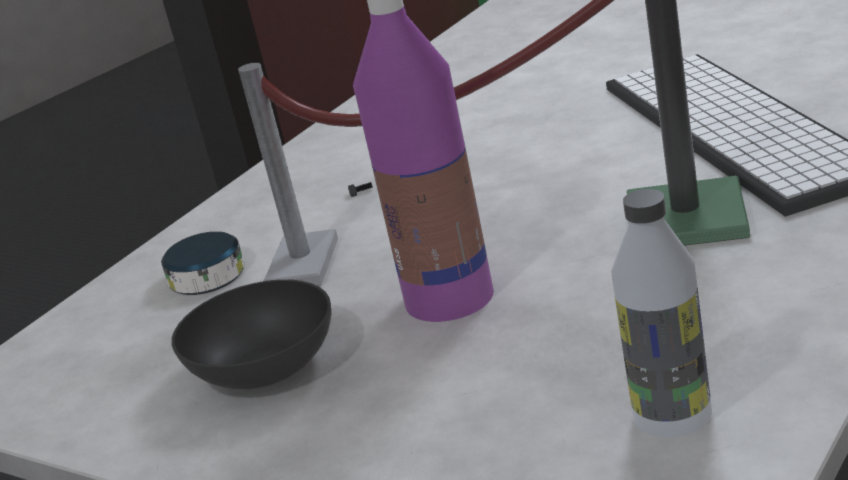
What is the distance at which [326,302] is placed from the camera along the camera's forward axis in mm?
1219

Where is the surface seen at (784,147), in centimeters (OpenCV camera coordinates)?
(38.2, -9.8, 138.7)

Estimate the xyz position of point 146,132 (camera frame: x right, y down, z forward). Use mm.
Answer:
(-882, -342, 4166)

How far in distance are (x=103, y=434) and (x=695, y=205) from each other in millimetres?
609

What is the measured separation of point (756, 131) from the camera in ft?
4.700

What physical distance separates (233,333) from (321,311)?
0.310ft

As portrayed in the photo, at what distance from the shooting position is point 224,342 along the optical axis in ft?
4.121

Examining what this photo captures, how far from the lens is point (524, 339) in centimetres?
118.1

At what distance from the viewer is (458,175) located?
1186 millimetres

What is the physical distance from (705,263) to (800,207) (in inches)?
4.97

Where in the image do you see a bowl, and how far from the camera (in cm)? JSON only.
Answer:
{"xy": [254, 333], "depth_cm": 126.7}

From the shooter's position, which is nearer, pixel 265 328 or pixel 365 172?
pixel 265 328

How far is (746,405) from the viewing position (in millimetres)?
1031

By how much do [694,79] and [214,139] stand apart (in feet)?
4.487

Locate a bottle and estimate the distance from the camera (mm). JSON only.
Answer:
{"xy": [660, 322], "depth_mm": 966}

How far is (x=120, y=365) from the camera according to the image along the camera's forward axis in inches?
50.57

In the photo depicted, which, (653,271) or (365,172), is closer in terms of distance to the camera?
(653,271)

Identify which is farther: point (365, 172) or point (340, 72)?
point (340, 72)

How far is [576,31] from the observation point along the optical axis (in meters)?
1.890
